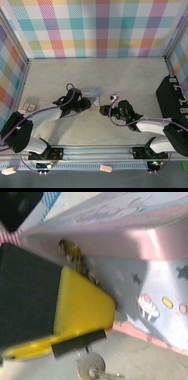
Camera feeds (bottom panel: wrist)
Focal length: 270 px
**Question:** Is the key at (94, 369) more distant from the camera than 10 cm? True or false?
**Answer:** True

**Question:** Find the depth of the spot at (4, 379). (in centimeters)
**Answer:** 40.6 cm

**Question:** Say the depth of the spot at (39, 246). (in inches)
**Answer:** 8.0 in

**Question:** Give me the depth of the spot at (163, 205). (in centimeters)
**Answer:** 12.4 cm

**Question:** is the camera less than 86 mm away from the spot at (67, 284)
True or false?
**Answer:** False

